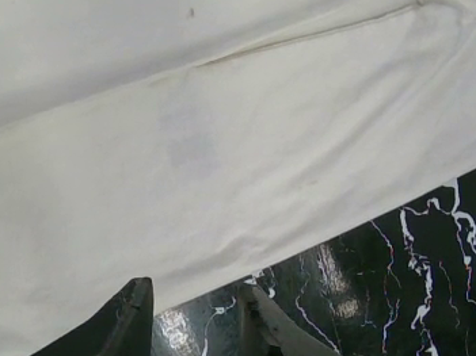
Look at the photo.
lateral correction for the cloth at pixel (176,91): left
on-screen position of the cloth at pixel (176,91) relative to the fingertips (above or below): above
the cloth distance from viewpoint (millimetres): 324
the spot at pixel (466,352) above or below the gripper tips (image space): below
